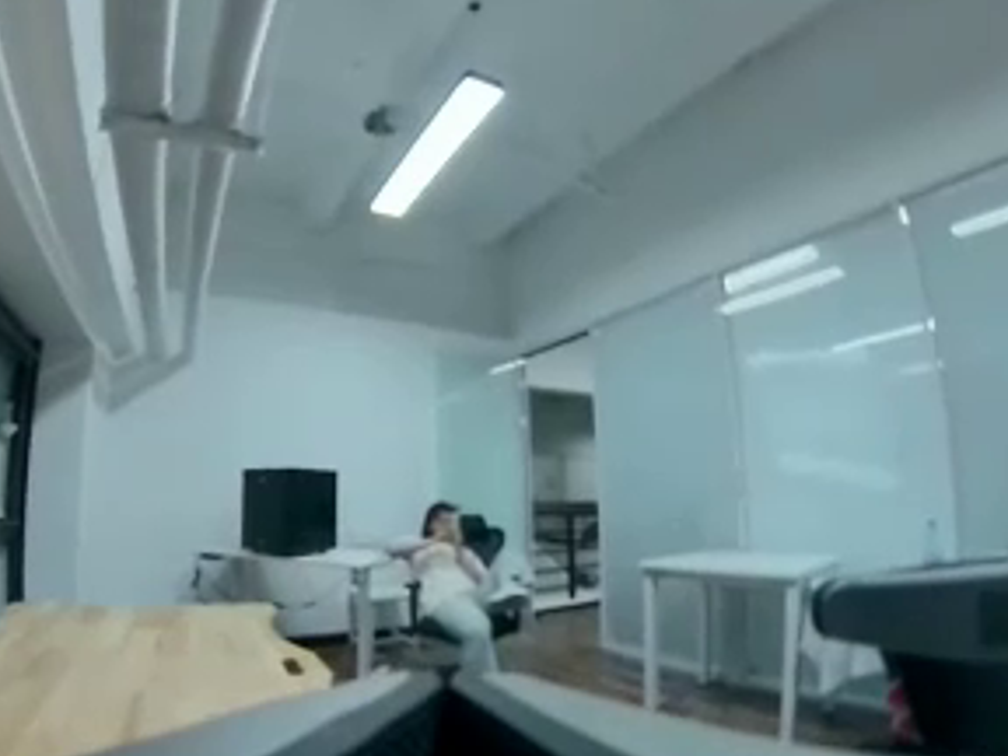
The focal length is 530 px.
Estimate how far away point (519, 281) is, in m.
4.90
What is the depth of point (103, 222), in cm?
168.3
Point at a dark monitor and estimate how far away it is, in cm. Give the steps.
Position in the image: (281, 502)
Edge pixels: (243, 512), (334, 512)
Size in the image = 334 - 243 = 91 px
Real size ~ 53.5 cm
Distance = focal length * real size / size in the image = 530 * 53.5 / 91 = 311.6 cm
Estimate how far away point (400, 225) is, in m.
4.62
